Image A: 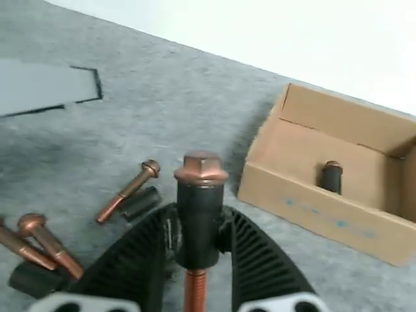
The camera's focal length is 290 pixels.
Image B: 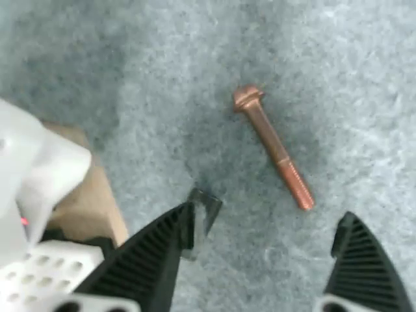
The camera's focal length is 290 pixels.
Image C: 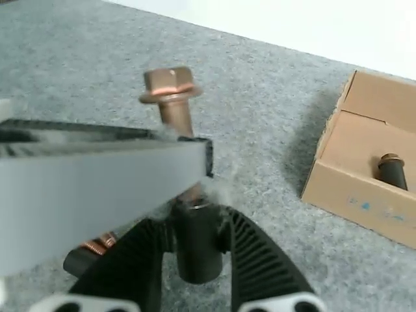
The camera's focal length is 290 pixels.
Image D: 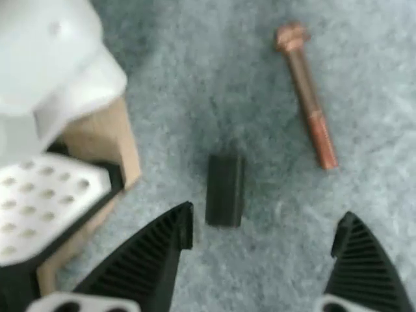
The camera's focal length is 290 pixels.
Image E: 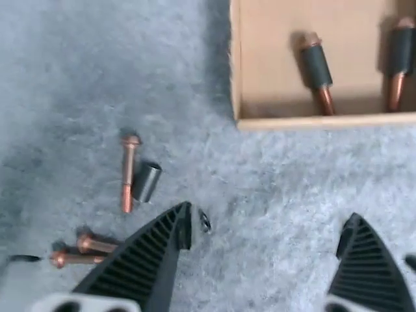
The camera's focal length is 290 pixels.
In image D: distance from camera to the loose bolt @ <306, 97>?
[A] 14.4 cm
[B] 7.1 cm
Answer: A
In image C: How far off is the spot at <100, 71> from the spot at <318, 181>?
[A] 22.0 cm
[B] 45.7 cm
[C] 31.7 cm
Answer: C
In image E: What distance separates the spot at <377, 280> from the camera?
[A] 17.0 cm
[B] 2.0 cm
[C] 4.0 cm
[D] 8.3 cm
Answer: D
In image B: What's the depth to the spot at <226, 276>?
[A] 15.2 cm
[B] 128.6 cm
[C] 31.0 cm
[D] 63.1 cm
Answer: A
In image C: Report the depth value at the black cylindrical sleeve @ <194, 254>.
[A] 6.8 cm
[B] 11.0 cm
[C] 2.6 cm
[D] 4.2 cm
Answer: B
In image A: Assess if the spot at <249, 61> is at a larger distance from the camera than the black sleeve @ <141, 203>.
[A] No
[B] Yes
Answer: B
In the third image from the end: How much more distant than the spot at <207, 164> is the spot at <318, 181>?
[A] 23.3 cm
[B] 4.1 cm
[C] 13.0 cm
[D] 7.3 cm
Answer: C
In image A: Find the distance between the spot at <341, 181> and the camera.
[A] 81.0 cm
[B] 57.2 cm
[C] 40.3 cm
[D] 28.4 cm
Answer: D
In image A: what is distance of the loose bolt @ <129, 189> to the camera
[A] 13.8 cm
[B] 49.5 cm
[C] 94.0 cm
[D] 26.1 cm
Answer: D
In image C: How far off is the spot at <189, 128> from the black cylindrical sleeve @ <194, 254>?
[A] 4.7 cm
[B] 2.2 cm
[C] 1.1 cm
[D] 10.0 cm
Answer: A
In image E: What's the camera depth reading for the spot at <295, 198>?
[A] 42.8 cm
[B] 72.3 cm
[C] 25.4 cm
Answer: C
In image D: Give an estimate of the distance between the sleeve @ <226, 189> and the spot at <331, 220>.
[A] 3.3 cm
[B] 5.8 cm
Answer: B
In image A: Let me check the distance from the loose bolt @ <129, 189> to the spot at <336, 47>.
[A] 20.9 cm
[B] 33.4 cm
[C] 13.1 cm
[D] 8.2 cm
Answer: B
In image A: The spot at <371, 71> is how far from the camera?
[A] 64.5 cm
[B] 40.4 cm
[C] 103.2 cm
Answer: B
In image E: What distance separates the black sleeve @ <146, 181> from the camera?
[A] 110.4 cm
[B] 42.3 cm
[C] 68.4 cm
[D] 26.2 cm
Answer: D
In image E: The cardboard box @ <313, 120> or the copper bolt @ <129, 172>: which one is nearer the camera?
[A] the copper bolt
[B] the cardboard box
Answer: B
